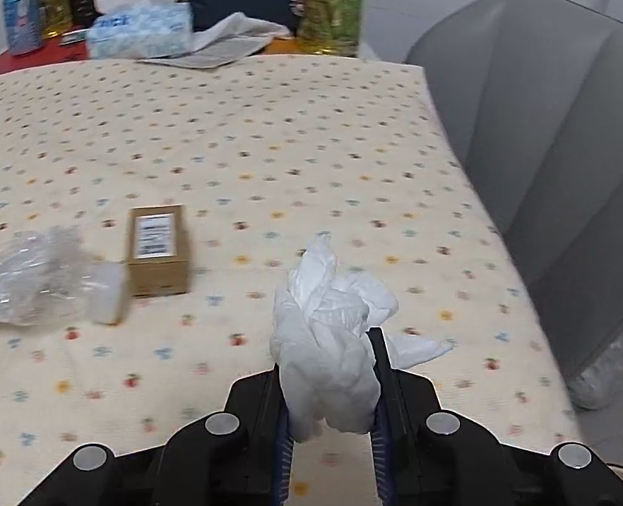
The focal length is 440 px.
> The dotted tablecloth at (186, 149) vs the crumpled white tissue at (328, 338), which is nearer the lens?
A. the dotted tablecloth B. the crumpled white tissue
B. the crumpled white tissue
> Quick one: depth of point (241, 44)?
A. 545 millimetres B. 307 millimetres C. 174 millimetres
A. 545 millimetres
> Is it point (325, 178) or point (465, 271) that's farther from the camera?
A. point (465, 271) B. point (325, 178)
B. point (325, 178)
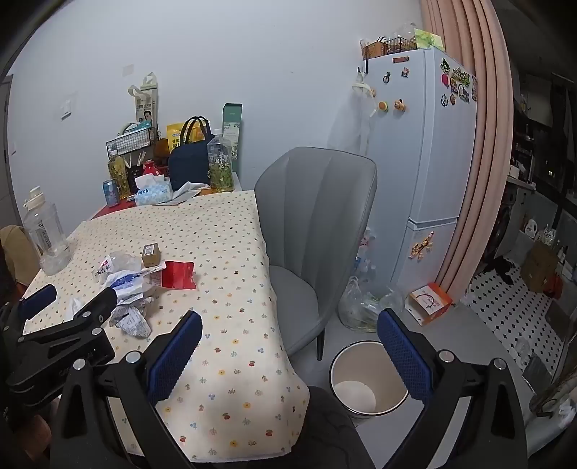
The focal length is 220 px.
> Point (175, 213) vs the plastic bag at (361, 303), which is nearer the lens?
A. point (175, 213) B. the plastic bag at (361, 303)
A. point (175, 213)
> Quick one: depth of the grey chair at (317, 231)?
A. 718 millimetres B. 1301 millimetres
A. 718 millimetres
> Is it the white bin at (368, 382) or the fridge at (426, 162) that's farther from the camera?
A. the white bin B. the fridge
B. the fridge
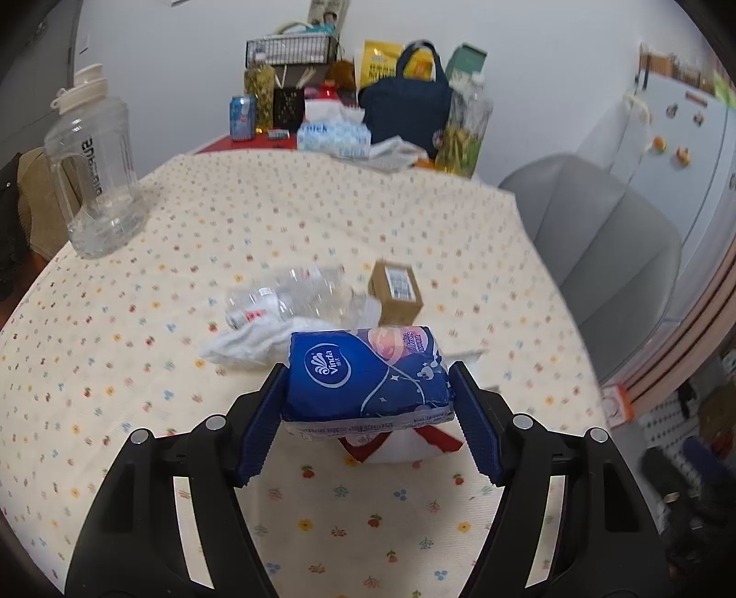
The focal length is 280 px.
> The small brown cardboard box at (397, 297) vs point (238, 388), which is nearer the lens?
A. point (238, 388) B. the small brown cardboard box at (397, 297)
A. point (238, 388)
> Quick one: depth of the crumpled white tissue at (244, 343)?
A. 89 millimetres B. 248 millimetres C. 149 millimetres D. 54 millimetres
C. 149 millimetres
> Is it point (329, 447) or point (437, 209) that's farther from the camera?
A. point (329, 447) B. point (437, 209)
B. point (437, 209)
